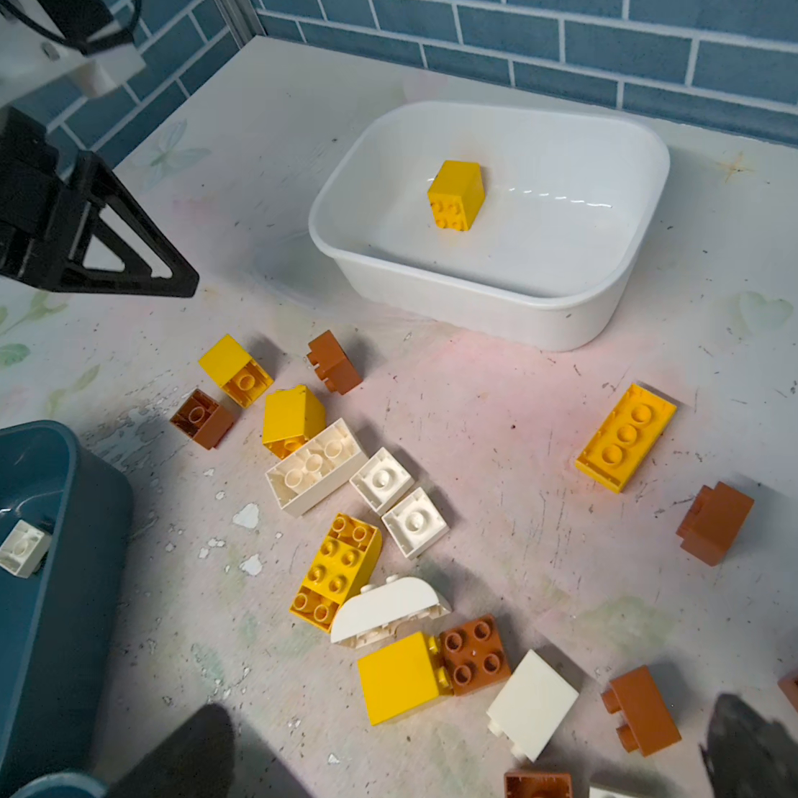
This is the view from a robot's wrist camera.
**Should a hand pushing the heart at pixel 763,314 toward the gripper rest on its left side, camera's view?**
no

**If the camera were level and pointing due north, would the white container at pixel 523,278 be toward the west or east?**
east

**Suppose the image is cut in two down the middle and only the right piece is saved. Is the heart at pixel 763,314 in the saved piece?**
yes

